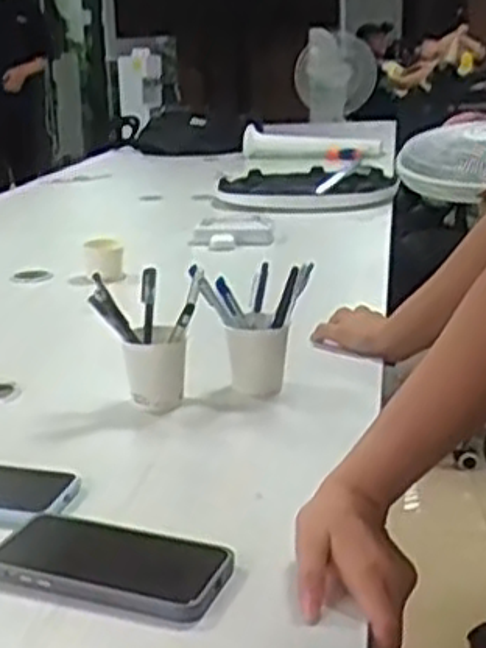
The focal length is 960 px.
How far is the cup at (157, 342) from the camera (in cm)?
100.7
